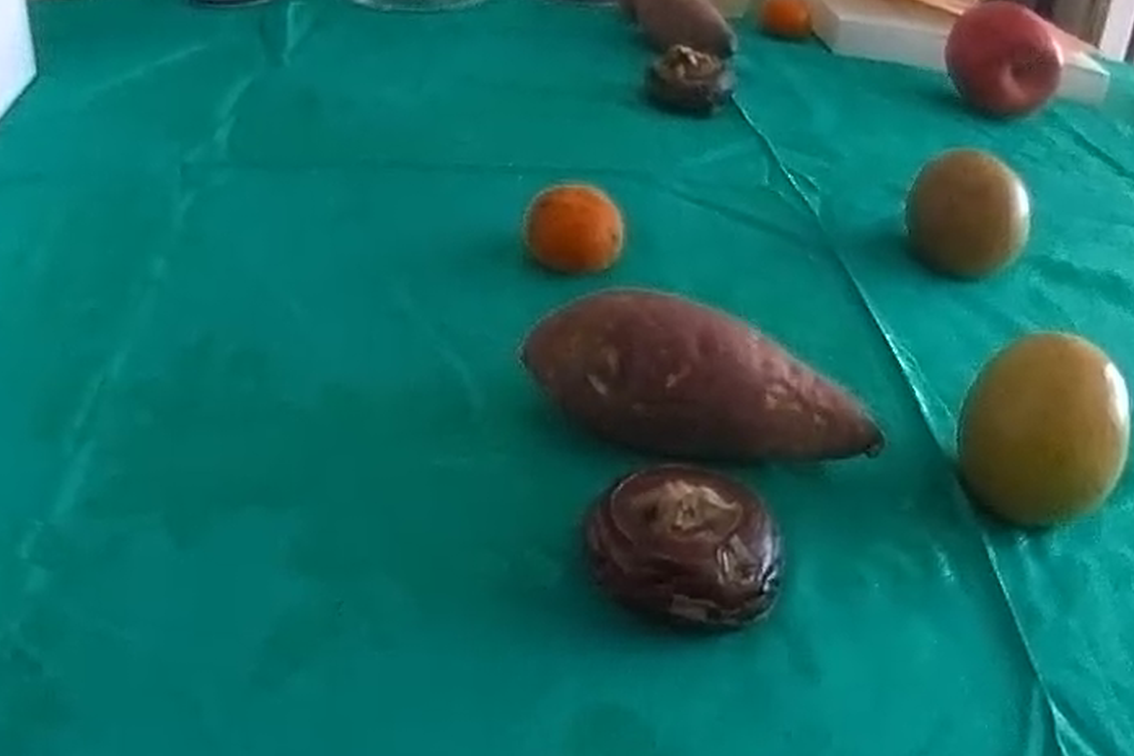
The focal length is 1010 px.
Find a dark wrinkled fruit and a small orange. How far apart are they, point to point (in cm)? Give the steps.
Dark wrinkled fruit: pixel (683, 546), depth ≈ 20.8 cm
Small orange: pixel (574, 228), depth ≈ 31.0 cm
Gap across the image ≈ 9.9 cm
Depth gap = 31.0 - 20.8 = 10.2 cm
Straight-line distance = √(gap across the image² + depth gap²) = √(9.9² + 10.2²) = 14.2 cm
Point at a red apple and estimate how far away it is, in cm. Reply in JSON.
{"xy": [1006, 57], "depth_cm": 44.1}
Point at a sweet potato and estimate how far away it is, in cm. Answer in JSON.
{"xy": [696, 399], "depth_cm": 23.6}
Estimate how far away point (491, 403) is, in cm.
27.2
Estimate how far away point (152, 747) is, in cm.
19.3
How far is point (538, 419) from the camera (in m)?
0.269
